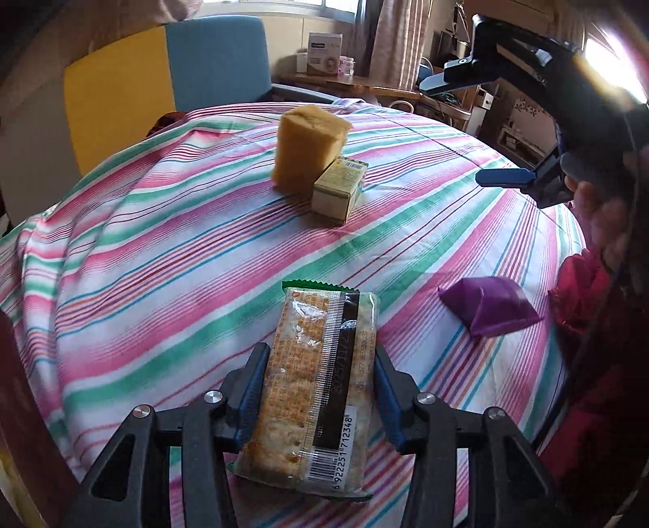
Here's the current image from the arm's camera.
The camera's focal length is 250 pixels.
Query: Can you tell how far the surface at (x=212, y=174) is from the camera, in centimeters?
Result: 24.7
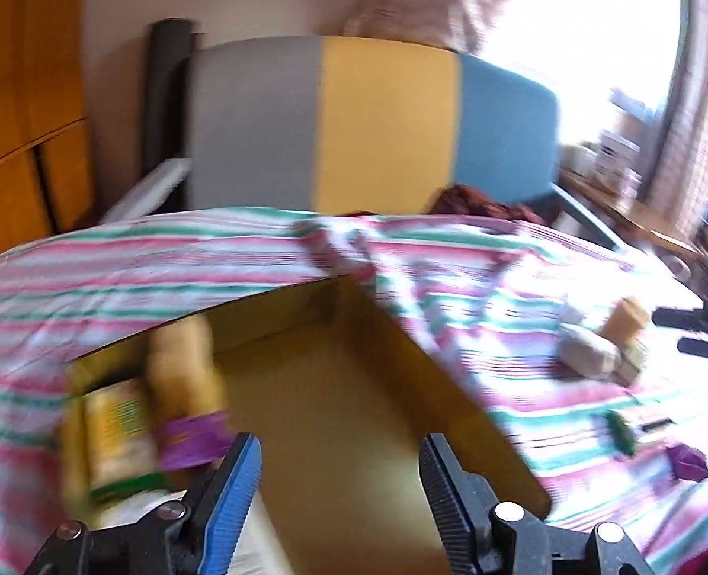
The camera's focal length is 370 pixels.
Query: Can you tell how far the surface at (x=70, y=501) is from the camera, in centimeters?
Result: 14.0
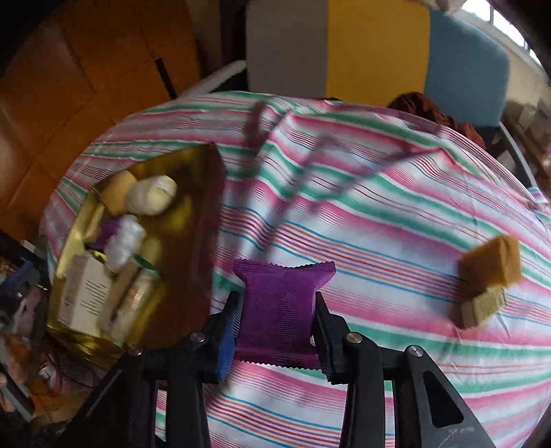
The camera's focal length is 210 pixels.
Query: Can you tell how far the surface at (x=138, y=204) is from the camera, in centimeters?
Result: 23.9
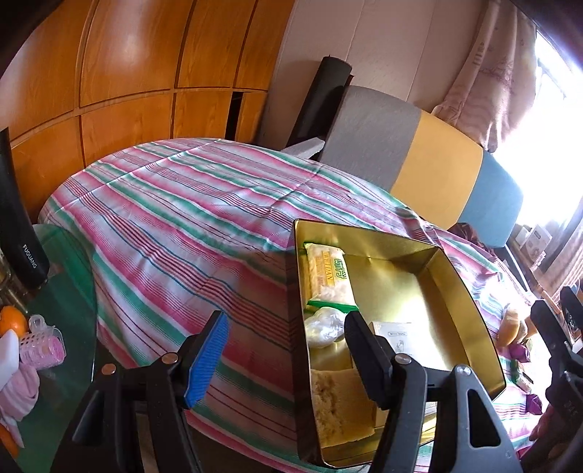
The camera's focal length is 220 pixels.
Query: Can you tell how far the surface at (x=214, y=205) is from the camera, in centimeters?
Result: 35.6
